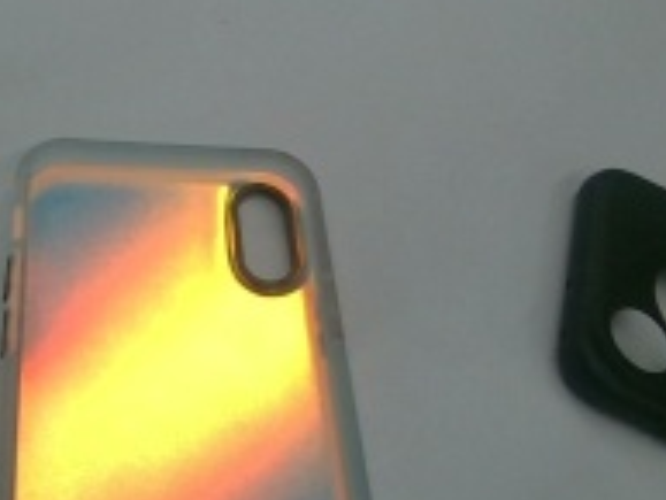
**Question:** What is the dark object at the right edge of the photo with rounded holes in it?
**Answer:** It looks like a black phone case with openings for the camera.

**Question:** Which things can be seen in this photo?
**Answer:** Two phone cases can be seen, one shiny and multicoloured and one dark, on a plain grey surface.

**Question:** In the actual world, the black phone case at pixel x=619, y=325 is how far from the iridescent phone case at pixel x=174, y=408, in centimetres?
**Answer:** approx 11.8 cm

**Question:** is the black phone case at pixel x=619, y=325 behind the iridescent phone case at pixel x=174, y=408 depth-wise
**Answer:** yes

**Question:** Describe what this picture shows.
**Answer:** An iridescent case with a translucent border lies on a pale grey surface, with part of a black case visible off to the right.

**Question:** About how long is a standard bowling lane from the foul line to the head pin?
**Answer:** It is about 60 feet, or roughly 18 metres, long.

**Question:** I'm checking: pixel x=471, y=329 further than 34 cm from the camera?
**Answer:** no

